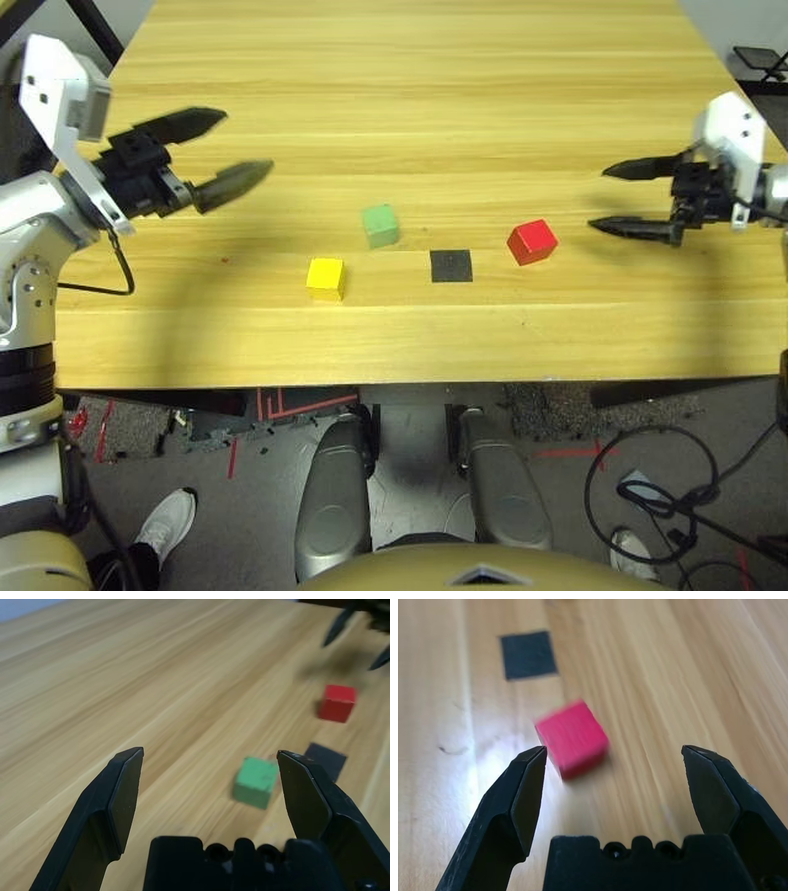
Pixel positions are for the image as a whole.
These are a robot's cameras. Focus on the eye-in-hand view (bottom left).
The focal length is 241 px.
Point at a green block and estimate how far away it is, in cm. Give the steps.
Position in the image: (256, 781)
Edge pixels: (247, 804), (262, 759)
Size in the image = √((262 − 247)² + (804 − 759)²) = 47 px
Actual size ≈ 5.3 cm
Depth = focal length × actual size / size in the image = 241 × 5.3 / 47 = 27.2 cm
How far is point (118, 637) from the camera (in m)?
0.65
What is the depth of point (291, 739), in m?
0.34
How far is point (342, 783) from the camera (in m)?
0.29
